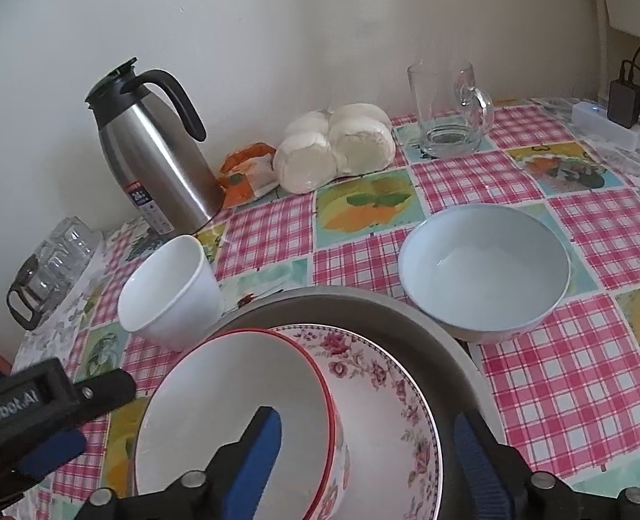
Point <176, 222> sits 19 inches from the camera.
Between point <358, 484> and point <522, 474>, the one more in the foreground is point <522, 474>.
The extra depth of point <156, 212> over point <146, 365> is 5 inches.
The image puts point <312, 51> at a depth of 20 inches.
